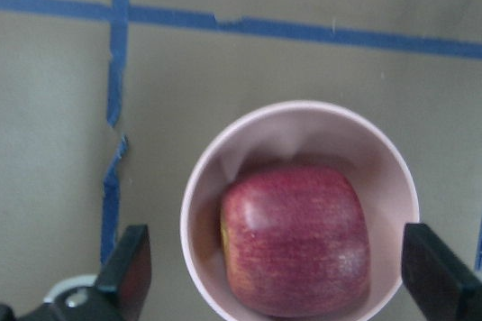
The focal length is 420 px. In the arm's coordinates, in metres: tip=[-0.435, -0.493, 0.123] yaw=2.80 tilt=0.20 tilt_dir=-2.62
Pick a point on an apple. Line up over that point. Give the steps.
Apple: pixel (295, 240)
Spot straight below the gripper: (256, 205)
Gap right in the picture ≈ 0.019 m
Gap up in the picture ≈ -0.017 m
Picture right, in the arm's axes = (cos(yaw), sin(yaw)) = (cos(2.80), sin(2.80)) = (-0.942, 0.335)
Picture up, in the arm's axes = (-sin(yaw), cos(yaw)) = (-0.335, -0.942)
Move = gap right * picture right + gap up * picture up = 0.019 * (-0.942, 0.335) + (-0.017) * (-0.335, -0.942) = (-0.012, 0.022) m
Target = tip + move = (-0.435, -0.493) + (-0.012, 0.022) = (-0.447, -0.471) m
Distance to move = sqrt((-0.012)^2 + 0.022^2) = 0.025 m
Lined up before moving (within 0.02 m)? 0.025 >= 0.02, so no
